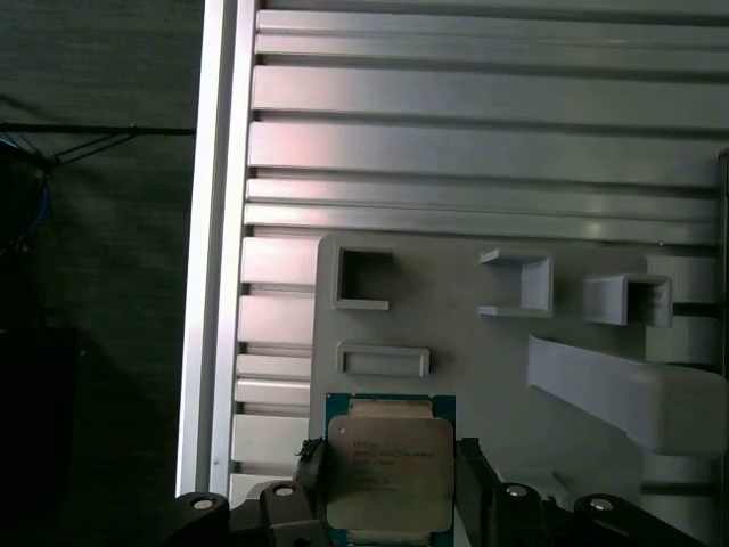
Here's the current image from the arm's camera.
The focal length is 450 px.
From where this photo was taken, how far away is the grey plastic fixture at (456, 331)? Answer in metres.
Around 0.295 m
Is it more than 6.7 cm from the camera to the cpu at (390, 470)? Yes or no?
Yes
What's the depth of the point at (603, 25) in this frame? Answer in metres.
Around 0.308 m
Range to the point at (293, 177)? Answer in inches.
Around 12.2 in
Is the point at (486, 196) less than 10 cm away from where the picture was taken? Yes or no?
No
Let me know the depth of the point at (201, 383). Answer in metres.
Around 0.304 m
